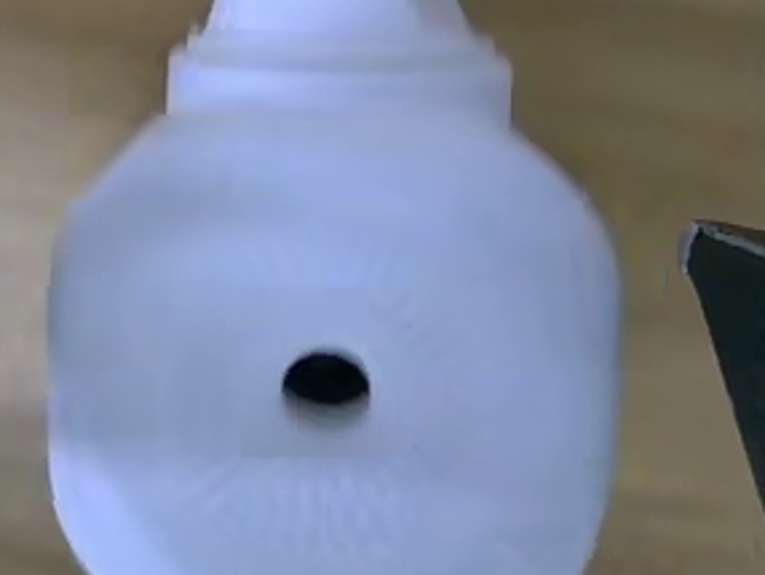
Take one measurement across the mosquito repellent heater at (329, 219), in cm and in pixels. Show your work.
True size ≈ 4.9 cm
Edge pixels: (68, 219), (597, 219)
Apparent size = 597 − 68 = 529 px
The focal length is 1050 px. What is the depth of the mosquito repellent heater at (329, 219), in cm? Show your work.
Distance = focal length × true size ÷ apparent size = 1050 × 4.9 ÷ 529 = 9.7 cm
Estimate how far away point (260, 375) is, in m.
0.09
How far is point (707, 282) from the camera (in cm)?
9.5
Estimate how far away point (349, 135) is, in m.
0.09
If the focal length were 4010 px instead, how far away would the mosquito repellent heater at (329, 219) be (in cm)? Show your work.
Distance = focal length × true size ÷ apparent size = 4010 × 4.9 ÷ 529 = 37.1 cm
